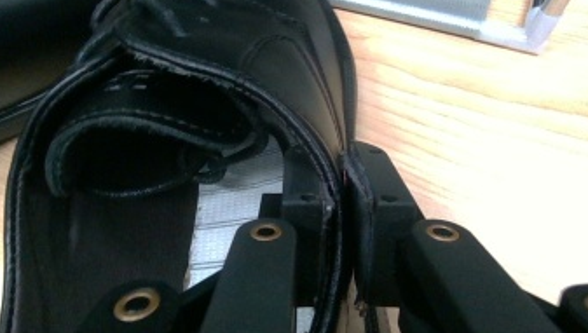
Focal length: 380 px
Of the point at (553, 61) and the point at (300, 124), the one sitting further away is the point at (553, 61).
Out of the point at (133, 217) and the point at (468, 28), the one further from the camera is the point at (468, 28).
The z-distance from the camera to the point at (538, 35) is 20 centimeters.
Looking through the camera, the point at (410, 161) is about 19 centimeters away.
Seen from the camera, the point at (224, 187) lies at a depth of 19 centimeters.
